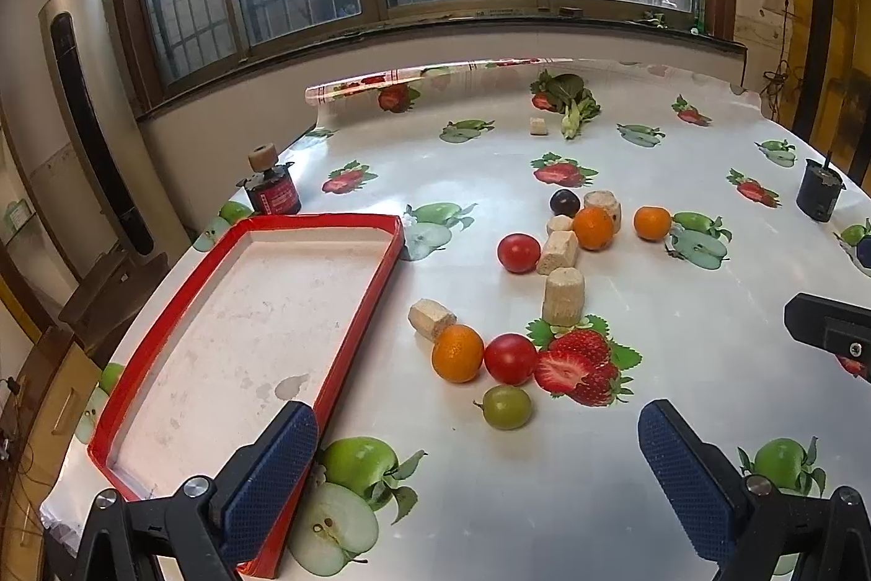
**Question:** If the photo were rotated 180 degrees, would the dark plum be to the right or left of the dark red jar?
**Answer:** Left

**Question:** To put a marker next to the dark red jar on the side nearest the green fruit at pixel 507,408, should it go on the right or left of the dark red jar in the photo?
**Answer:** Right

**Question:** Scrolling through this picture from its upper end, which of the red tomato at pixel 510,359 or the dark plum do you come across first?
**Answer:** The dark plum

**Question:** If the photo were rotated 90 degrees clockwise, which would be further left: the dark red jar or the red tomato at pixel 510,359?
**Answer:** The red tomato

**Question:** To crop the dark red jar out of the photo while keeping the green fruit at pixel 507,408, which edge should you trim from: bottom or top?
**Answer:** Top

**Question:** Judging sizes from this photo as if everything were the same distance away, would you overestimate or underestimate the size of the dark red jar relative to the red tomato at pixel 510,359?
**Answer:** Underestimate

